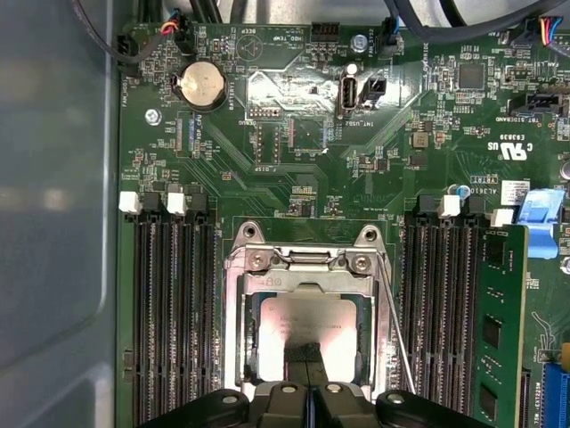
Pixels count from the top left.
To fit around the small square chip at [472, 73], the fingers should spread 11 mm.
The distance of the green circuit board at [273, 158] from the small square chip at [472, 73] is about 99 mm.
